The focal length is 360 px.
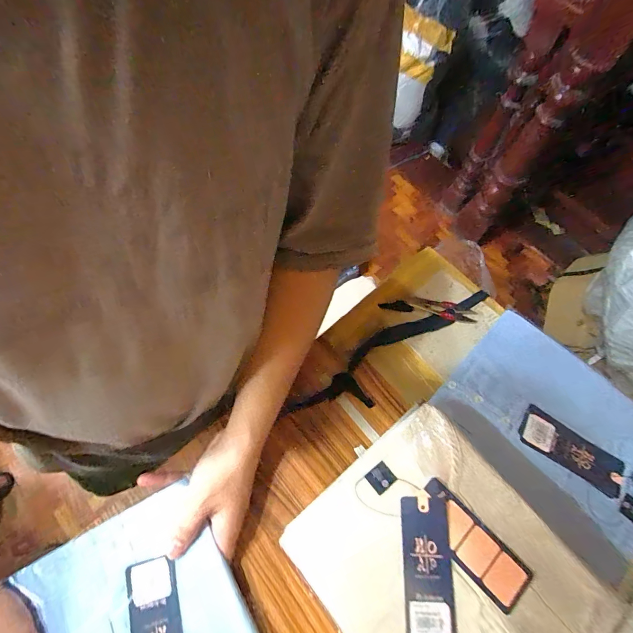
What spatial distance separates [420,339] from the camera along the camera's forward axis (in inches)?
19.36

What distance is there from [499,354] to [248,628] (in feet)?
1.338

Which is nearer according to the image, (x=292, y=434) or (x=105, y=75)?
(x=105, y=75)

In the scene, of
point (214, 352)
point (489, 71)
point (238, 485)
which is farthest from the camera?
point (489, 71)

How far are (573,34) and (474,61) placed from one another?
64.1cm

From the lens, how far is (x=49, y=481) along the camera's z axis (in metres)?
1.099

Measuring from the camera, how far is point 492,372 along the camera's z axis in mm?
449

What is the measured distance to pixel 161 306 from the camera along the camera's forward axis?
0.242 metres

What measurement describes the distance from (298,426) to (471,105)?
1.500 meters

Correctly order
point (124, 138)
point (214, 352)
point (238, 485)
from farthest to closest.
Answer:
point (238, 485) > point (214, 352) > point (124, 138)

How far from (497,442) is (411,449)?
113 millimetres

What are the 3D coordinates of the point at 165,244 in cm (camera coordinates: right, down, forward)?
(-8.7, -4.1, 20.5)

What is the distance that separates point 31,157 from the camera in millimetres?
147

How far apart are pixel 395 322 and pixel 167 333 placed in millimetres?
325

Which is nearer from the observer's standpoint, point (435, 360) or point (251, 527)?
point (251, 527)

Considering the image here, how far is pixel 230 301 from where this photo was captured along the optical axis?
270 millimetres

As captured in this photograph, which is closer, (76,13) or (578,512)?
(76,13)

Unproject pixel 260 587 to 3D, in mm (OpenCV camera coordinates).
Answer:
(-59, 285, 376)

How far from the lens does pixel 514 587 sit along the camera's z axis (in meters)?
0.329

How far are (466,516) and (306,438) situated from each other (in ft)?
0.616

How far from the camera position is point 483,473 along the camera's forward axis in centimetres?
36.4

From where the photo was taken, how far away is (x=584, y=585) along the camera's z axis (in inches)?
13.20

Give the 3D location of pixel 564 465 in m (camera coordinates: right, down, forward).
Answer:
(0.280, 0.169, 0.405)
